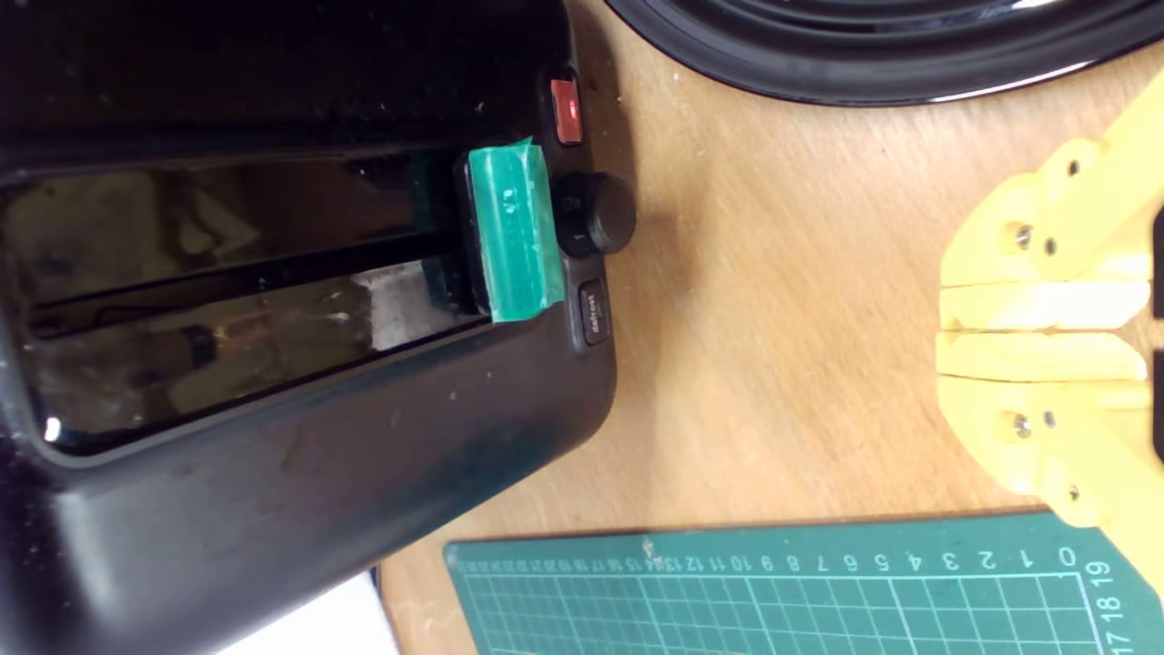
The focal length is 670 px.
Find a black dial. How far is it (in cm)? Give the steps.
Location: (596, 215)
Opposite edges: (592, 173), (599, 254)
Size in the image = sqrt((599 - 592)^2 + (254 - 173)^2) = 81 px
Actual size ≈ 3.1 cm
Depth = focal length * actual size / size in the image = 670 * 3.1 / 81 = 25.6 cm
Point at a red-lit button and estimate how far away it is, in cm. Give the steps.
Location: (565, 111)
Opposite edges: (563, 79), (572, 144)
Size in the image = sqrt((572 - 563)^2 + (144 - 79)^2) = 66 px
Actual size ≈ 2.5 cm
Depth = focal length * actual size / size in the image = 670 * 2.5 / 66 = 25.4 cm
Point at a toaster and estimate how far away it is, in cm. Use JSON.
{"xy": [299, 456], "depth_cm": 19.6}
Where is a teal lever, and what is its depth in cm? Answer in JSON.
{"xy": [510, 234], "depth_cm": 23.4}
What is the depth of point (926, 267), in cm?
24.1
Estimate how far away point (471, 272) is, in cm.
23.8
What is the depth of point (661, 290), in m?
0.319
